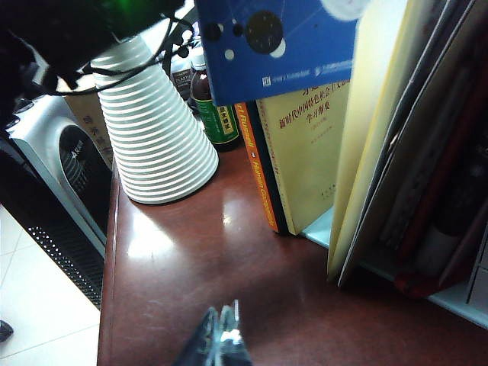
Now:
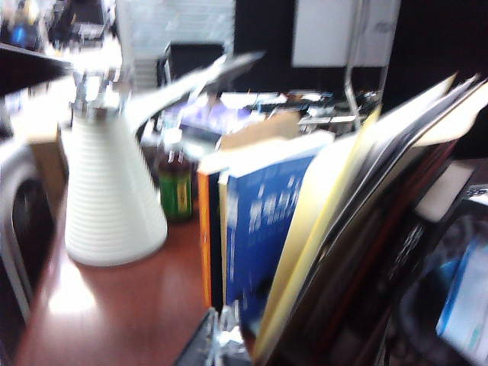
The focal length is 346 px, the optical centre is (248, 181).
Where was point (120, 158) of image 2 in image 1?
[148, 88]
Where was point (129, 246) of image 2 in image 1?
[182, 180]
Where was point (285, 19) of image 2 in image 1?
out of view
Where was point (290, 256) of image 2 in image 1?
[351, 151]
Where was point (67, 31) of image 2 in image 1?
out of view
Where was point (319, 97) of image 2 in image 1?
out of view
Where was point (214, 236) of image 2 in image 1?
[261, 151]
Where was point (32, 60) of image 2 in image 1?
moved
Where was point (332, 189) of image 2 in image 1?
[397, 38]
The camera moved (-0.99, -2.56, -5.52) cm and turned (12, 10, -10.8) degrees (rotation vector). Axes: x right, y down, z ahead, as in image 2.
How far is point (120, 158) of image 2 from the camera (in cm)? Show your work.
In image 1: (148, 88)
Lens distortion: small
Corrected for the turn = (148, 88) rotated by (-12, -10, 10.8) degrees = (98, 136)
Parallax in x = 98 - 120 = -22 px
Pixels from centre = 98 - 248 = -150 px
Depth = (focal length * move right - pixels from centre * move ahead) / parallax = (346 * (-0.99) - (-150) * (-5.52)) / (-22) = (-342.54 - 828) / (-22) = -1170.54 / (-22) = 53.2 cm
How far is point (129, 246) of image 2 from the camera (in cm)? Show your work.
In image 1: (182, 180)
Lens distortion: small
Corrected for the turn = (182, 180) rotated by (-12, -10, 10.8) degrees = (109, 236)
Parallax in x = 109 - 129 = -20 px
Pixels from centre = 109 - 248 = -139 px
Depth = (focal length * move right - pixels from centre * move ahead) / parallax = (346 * (-0.99) - (-139) * (-5.52)) / (-20) = (-342.54 - 767.28) / (-20) = -1109.82 / (-20) = 55.5 cm
